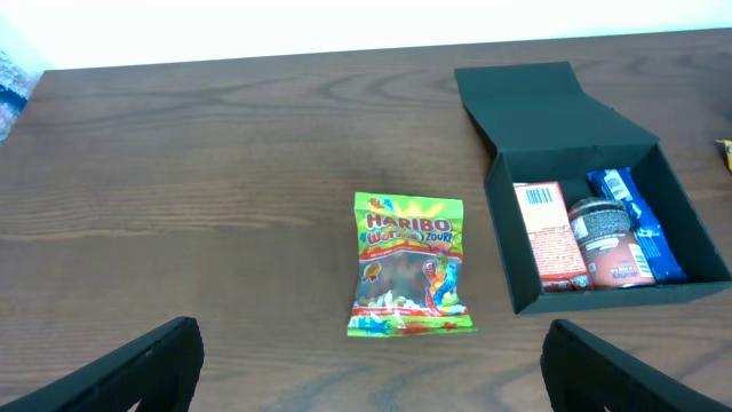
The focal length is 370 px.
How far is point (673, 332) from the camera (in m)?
0.414
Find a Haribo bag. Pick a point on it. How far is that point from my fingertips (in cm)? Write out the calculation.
Where the fingertips would meet: pixel (364, 337), depth ≈ 9.5 cm
Haribo bag: pixel (410, 227), depth ≈ 46.2 cm
Forward = object depth - fingertip depth = 46.2 - 9.5 = 36.7 cm
Right of the fingertips ≈ 5.2 cm
Down from the fingertips ≈ -0.8 cm
Distance = √(forward² + right² + down²) = √(36.7² + 5.2² + (-0.8)²) = 37.1 cm
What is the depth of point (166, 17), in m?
0.604
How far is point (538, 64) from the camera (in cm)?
62.7
